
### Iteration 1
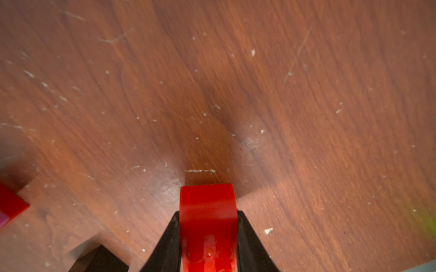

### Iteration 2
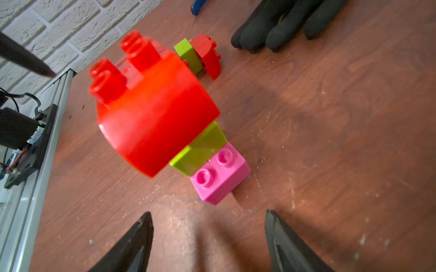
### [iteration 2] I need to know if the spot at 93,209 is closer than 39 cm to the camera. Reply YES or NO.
YES.

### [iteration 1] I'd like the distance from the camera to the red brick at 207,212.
8.2 cm.

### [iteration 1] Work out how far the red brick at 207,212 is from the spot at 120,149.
6.6 cm.

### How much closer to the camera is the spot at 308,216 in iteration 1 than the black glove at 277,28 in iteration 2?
2.8 cm.

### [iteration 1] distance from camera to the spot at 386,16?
8.2 cm.

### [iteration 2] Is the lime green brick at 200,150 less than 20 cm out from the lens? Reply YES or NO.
YES.

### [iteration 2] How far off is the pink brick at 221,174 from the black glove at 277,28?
14.7 cm.

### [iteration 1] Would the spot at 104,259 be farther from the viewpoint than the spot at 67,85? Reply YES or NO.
YES.

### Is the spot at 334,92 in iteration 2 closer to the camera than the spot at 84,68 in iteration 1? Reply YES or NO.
NO.

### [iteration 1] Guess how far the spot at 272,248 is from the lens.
12.9 cm.

